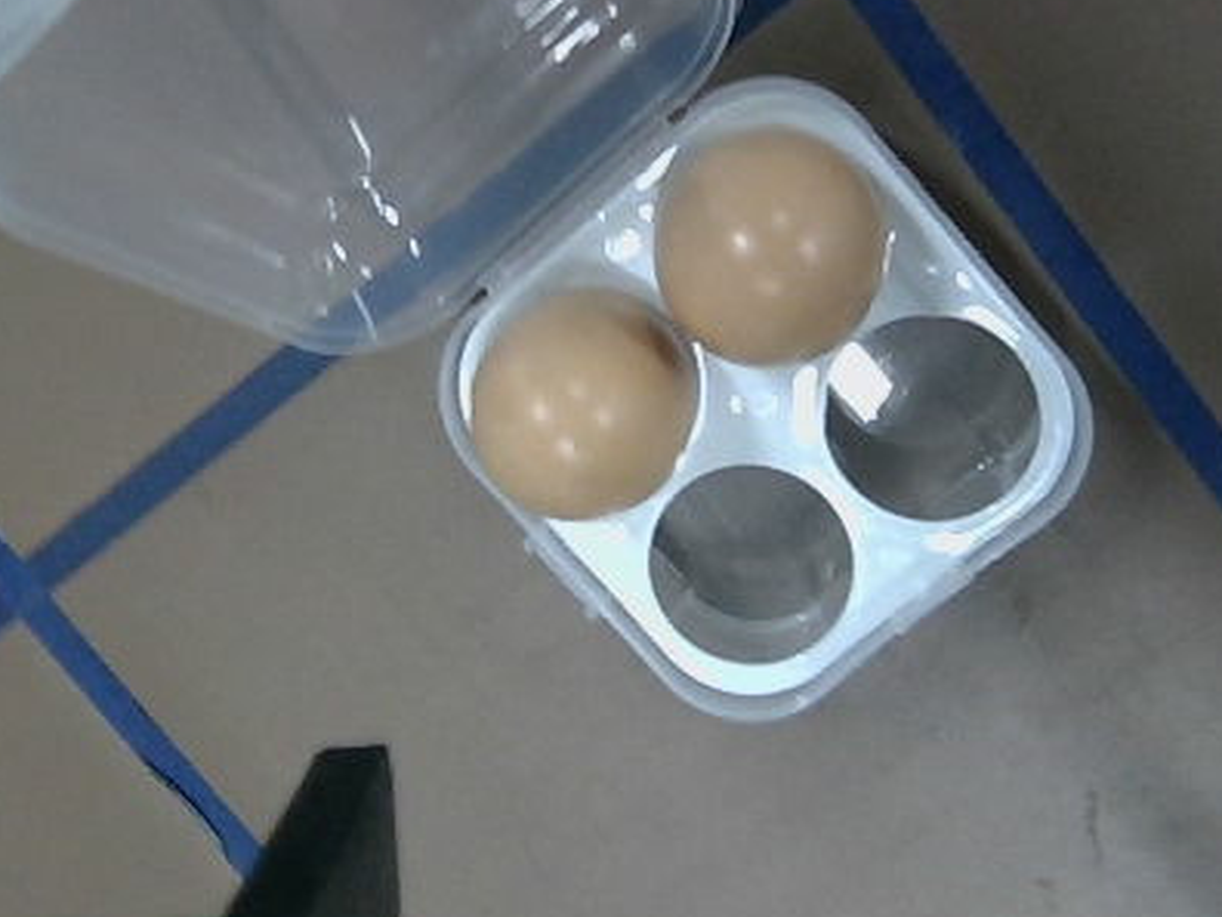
When sorting by increasing size, is it an error if the brown egg at (587, 384) comes earlier than the egg tray at (847, 483)?
no
To photograph it on a seamless paper sweep, which of the brown egg at (587, 384) or the egg tray at (847, 483) would need the longer sheet?
the egg tray
If a grasp were aimed at the exact centre of this view, on which side of the gripper would the egg tray at (847, 483) be, right or left?
right
